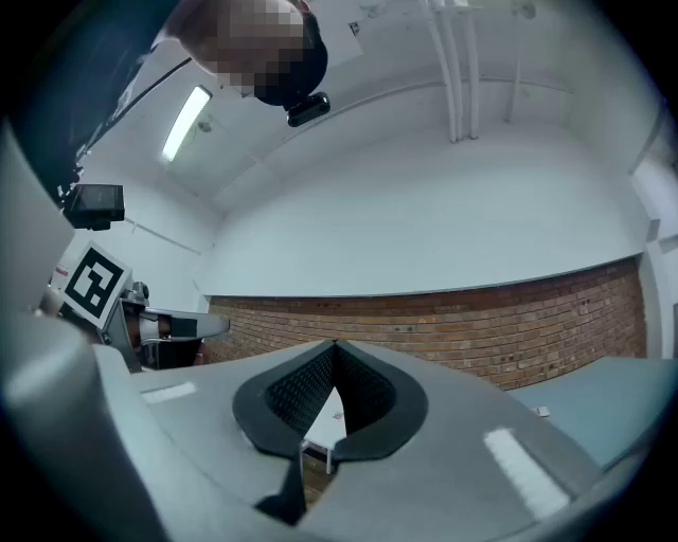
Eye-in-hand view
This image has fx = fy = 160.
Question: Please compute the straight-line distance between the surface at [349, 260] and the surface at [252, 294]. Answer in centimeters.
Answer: about 110.3 centimeters

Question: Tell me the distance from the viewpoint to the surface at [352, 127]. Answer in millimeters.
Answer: about 1370 millimeters

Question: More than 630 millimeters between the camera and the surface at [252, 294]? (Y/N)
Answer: Y

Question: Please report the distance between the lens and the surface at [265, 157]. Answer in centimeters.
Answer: about 173.2 centimeters

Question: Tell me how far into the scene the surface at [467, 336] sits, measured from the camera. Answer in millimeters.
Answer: about 776 millimeters

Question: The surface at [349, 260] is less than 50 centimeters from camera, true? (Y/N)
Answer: N

